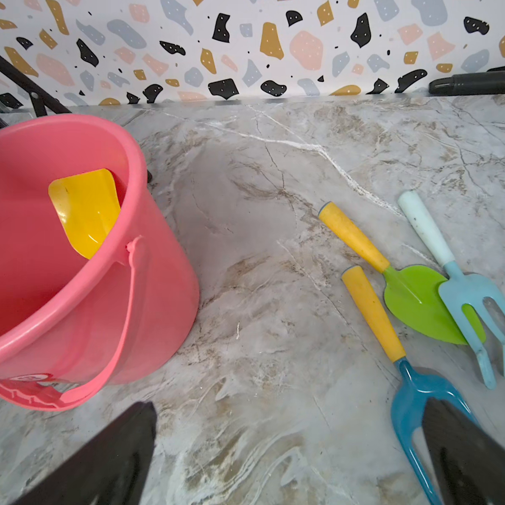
Q: How far left or right of the fingertips is the pale rake at [476, 303]? Tell me briefly.
A: Should be 18.9 centimeters to the right.
Q: Is the green spade at [414, 299] left or right of the gripper, and by how much? Answer in a sentence.
A: That's 13.3 centimeters to the right.
Q: Tell me the along-axis distance from the gripper's tips to the pale rake at [476, 303]. Tell me briefly.
A: The pale rake at [476, 303]: 18.1 centimeters.
Q: What's the along-axis gap between the gripper tips and the green spade at [414, 299]? Tell me briefly.
A: Looks like 19.8 centimeters.
